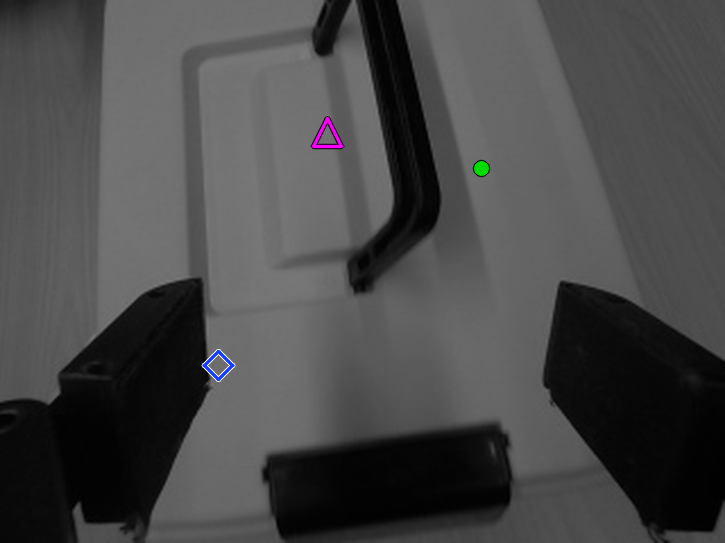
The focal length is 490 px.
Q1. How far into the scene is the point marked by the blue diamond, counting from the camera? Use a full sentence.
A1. The range from the camera to the point marked by the blue diamond is 15.0 centimeters.

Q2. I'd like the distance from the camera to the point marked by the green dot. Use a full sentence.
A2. The distance between the lens and the point marked by the green dot is 17.2 centimeters.

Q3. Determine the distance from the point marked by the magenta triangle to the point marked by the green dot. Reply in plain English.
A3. Straight-line distance, the point marked by the magenta triangle to the point marked by the green dot: 5.6 centimeters.

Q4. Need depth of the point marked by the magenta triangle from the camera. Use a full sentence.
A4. The camera is separated from the point marked by the magenta triangle by 17.8 centimeters.

